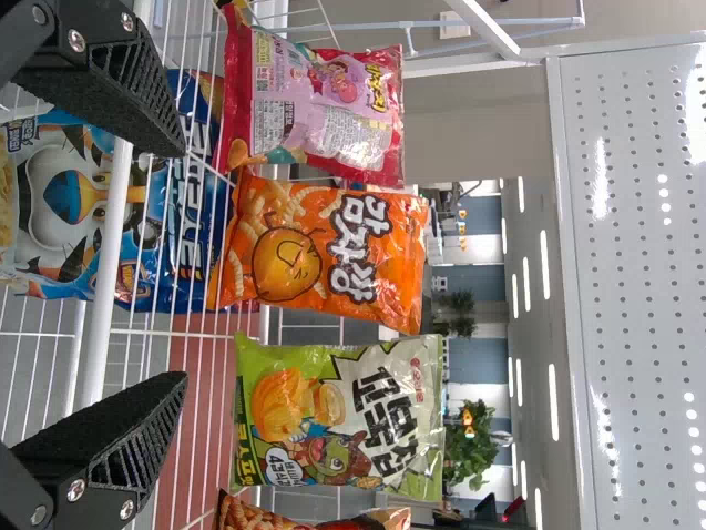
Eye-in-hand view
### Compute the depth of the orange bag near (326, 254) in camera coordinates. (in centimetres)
45.3 centimetres, roughly.

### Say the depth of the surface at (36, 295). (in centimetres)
Its depth is about 48.9 centimetres.

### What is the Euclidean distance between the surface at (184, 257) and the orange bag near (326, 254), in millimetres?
It comes to 152 millimetres.

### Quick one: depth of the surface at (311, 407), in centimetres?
It's roughly 43.7 centimetres from the lens.

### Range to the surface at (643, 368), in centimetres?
41.7 centimetres or so.

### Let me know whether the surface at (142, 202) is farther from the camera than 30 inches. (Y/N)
N

